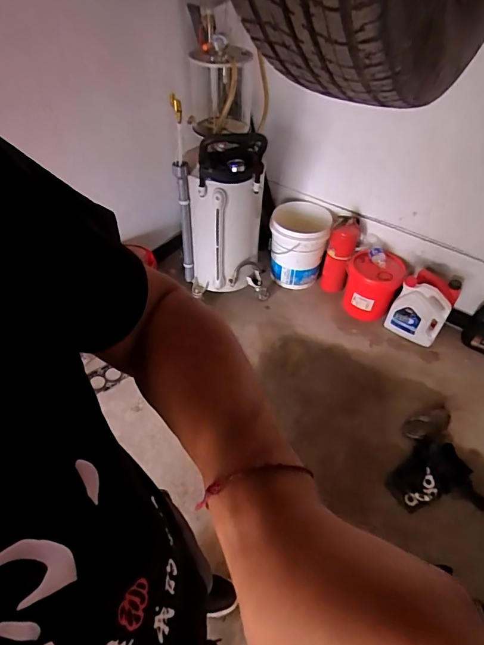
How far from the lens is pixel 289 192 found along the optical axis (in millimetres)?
2061

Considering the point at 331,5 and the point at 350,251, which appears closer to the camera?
the point at 331,5

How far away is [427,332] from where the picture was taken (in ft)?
6.09

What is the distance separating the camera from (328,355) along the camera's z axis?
1.89m

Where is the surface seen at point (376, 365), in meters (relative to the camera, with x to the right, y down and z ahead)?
(0.601, 0.193, 1.814)

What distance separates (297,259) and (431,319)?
2.199ft

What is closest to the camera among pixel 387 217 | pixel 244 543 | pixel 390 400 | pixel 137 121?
pixel 244 543

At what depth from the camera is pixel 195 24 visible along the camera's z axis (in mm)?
1474

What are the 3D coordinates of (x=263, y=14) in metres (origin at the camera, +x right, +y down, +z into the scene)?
(0.018, -0.256, 0.337)

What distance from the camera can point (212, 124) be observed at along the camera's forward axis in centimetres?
155.4

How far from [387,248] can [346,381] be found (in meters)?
0.69

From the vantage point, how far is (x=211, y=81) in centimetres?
138.5

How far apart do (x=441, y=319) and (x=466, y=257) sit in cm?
31.7

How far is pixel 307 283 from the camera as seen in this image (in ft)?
6.91

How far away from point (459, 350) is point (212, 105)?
152.4 centimetres

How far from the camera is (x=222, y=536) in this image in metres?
0.18

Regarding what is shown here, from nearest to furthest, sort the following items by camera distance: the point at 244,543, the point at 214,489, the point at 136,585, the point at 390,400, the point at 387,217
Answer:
the point at 244,543
the point at 214,489
the point at 136,585
the point at 390,400
the point at 387,217

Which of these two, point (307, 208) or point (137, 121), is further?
point (307, 208)

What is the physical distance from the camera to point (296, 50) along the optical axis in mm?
362

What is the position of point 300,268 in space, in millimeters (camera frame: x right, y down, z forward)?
(293, -272, 2045)

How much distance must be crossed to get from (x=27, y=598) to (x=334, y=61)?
0.45 metres

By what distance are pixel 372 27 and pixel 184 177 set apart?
133.1cm

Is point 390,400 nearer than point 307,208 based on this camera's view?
Yes
